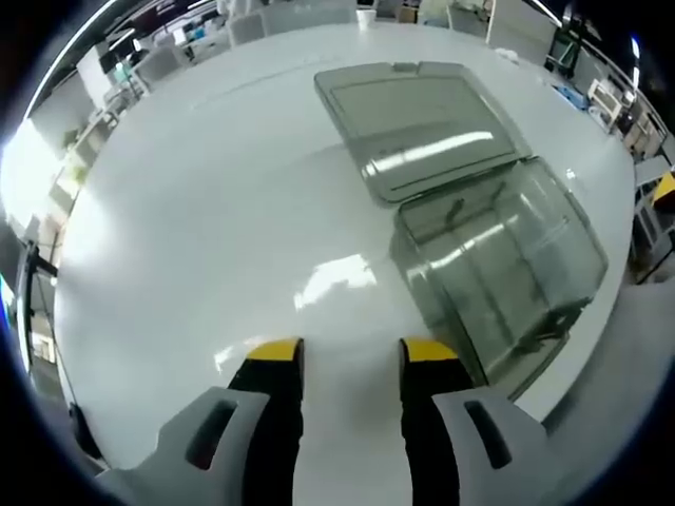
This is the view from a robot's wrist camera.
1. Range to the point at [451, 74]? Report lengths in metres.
around 0.150 m
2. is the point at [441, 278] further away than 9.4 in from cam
no
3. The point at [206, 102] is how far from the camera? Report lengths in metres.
around 0.292 m
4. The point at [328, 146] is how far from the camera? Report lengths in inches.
around 7.9 in
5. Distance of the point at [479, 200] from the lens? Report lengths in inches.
around 5.7 in
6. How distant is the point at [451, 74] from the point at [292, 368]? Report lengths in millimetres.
around 255 mm
